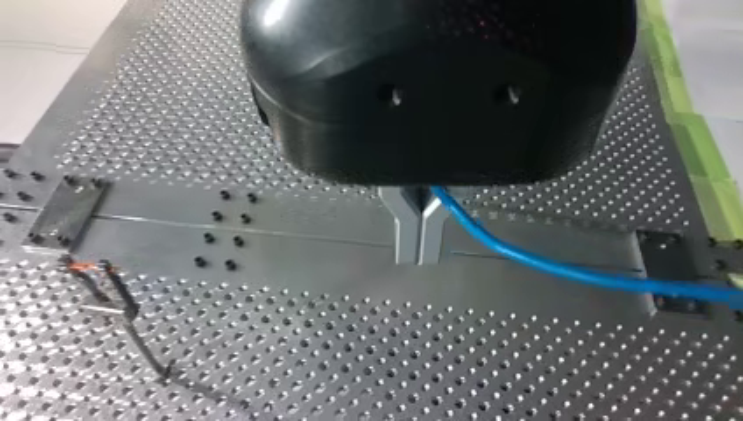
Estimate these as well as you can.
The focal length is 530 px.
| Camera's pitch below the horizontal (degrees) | 50 |
